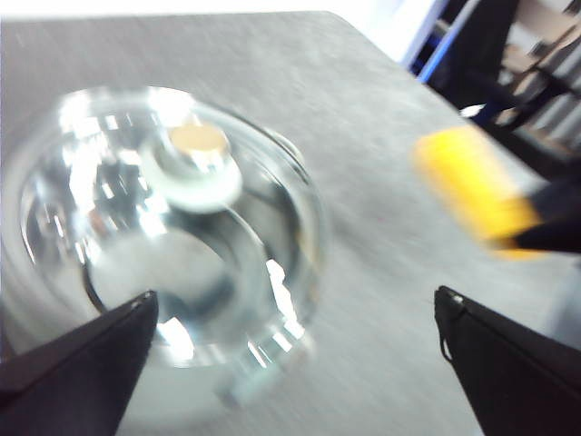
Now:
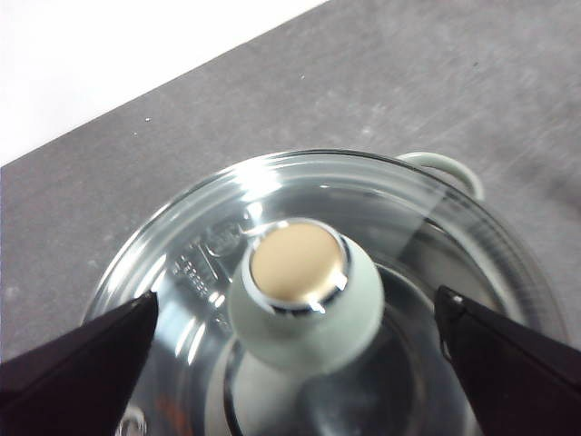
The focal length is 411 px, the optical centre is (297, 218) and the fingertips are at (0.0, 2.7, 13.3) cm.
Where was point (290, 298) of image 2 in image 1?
[190, 155]
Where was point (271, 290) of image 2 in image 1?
[180, 147]
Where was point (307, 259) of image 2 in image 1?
[203, 141]
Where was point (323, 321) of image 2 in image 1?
[201, 178]
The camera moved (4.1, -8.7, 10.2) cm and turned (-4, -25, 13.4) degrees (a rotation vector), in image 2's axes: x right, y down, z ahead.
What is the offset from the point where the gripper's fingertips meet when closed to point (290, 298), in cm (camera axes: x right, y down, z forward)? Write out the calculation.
Match in image 1: (190, 155)
Lens distortion: small
With the camera's turn undone = (190, 155) rotated by (4, 25, -13.4) degrees = (356, 132)
Disparity in y = 132 - 298 = -166 px
Pixels from centre = 132 - 218 = -86 px
Depth = (focal length * move down - pixels from centre * move ahead) / disparity = (411 * (-8.7) - (-86) * 10.2) / (-166) = (-3575.7 - (-877.2)) / (-166) = -2698.5 / (-166) = 16.3 cm
Right of the camera = (x - centre x) * depth / focal length = (290 - 297) * 16.3 / 411 = -0.3 cm
Down from the camera = (y - centre y) * depth / focal length = (298 - 218) * 16.3 / 411 = 3.2 cm
From the fingertips = (right, down, depth) - fingertips = (-0.3, 3.2, 16.3) - (0.0, 2.7, 13.3) = (-0.3, 0.5, 3.0) cm
If I closed now, would that point be between the fingertips? no
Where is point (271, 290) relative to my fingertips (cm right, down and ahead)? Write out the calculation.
Match in image 1: (180, 147)
Lens distortion: small
With the camera's turn undone = (180, 147) rotated by (4, 25, -13.4) degrees = (345, 128)
Disparity in y = 128 - 290 = -162 px
Pixels from centre = 128 - 218 = -90 px
Depth = (focal length * move down - pixels from centre * move ahead) / disparity = (411 * (-8.7) - (-90) * 10.2) / (-162) = (-3575.7 - (-918)) / (-162) = -2657.7 / (-162) = 16.4 cm
Right of the camera = (x - centre x) * depth / focal length = (271 - 297) * 16.4 / 411 = -1.0 cm
Down from the camera = (y - centre y) * depth / focal length = (290 - 218) * 16.4 / 411 = 2.9 cm
From the fingertips = (right, down, depth) - fingertips = (-1.0, 2.9, 16.4) - (0.0, 2.7, 13.3) = (-1.0, 0.2, 3.1) cm
If I closed now, would that point be between the fingertips? no
